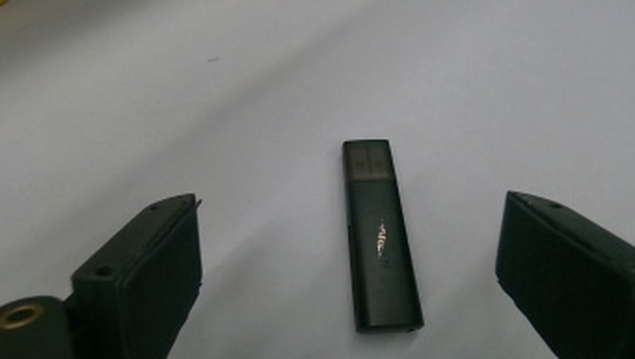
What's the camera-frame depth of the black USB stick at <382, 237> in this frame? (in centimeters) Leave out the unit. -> 12.0
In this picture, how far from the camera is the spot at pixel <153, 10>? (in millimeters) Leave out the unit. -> 171
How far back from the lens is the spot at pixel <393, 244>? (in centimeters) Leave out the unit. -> 11.9
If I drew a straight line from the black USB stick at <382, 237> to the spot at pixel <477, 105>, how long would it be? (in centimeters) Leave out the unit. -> 7.0
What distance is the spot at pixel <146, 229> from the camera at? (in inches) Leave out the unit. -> 2.9
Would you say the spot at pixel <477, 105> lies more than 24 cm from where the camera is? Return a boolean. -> false
